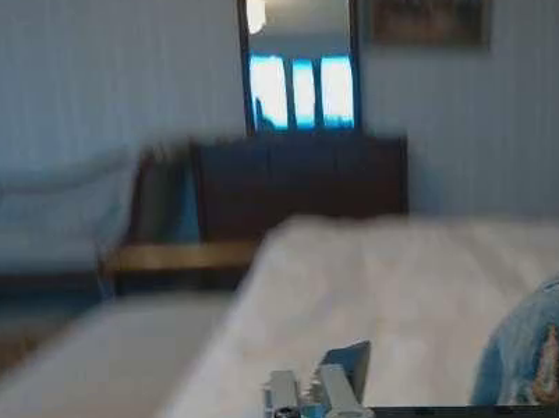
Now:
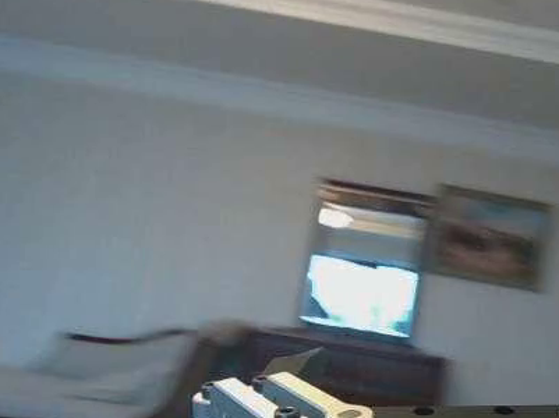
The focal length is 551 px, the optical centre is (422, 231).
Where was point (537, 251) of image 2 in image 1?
[478, 7]
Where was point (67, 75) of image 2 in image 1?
out of view
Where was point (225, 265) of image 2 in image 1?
[146, 79]
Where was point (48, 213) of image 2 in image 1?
out of view
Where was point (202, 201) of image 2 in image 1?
[95, 9]
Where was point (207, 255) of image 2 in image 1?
[122, 72]
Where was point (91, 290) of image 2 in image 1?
[6, 133]
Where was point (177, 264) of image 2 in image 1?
[92, 87]
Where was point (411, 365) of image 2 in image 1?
[369, 146]
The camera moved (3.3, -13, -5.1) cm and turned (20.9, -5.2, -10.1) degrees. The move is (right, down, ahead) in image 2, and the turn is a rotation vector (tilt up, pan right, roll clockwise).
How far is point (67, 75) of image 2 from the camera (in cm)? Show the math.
Match in image 1: out of view, so can't triangulate
Depth by eye: about 371.1 cm
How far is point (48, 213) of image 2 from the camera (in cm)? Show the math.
Match in image 1: out of view, so can't triangulate
Depth by eye: about 355.6 cm
